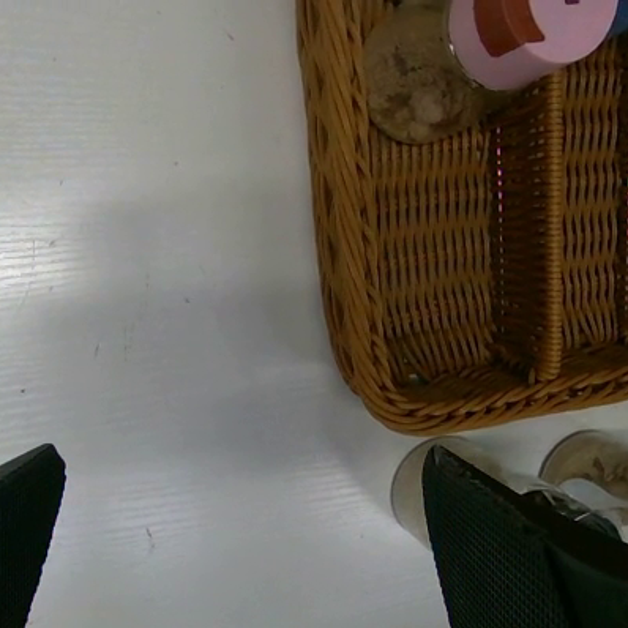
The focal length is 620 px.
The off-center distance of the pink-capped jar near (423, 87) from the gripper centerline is 3.2 in to the right.
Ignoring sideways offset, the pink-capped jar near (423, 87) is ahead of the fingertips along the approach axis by 8.5 in.
